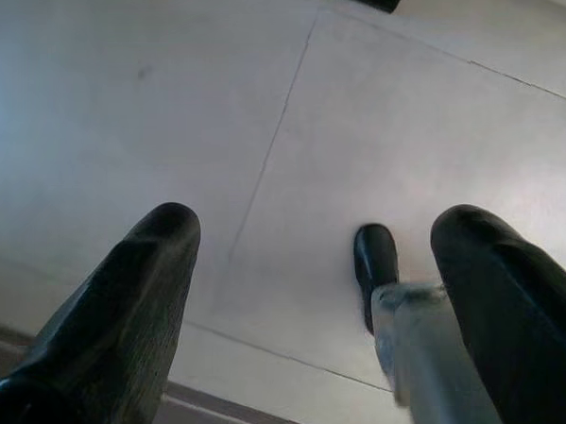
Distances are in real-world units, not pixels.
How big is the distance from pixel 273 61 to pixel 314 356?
1.645 feet

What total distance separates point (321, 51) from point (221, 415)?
63.7 cm

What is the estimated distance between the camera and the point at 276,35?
2.021 ft

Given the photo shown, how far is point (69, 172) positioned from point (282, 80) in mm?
388

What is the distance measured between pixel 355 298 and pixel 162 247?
613 millimetres

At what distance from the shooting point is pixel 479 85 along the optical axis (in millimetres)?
620

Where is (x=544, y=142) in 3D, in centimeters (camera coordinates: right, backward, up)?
(43.7, -62.7, 11.7)

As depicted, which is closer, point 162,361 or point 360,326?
point 162,361

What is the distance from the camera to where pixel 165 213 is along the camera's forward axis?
10.0 centimetres

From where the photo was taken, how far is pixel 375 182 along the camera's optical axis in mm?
634

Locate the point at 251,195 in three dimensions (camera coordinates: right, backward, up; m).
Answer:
(-0.051, -0.641, 0.027)

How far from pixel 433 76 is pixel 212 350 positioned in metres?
0.59

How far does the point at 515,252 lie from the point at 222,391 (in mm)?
694

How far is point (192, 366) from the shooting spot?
0.68 m

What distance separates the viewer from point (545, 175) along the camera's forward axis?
629 mm

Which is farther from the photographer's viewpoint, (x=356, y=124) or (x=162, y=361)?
(x=356, y=124)

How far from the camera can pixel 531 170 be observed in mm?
628

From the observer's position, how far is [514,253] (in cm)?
7.3

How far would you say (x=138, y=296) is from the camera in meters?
0.07

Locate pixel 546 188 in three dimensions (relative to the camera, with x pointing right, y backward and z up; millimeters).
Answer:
(442, -630, 40)
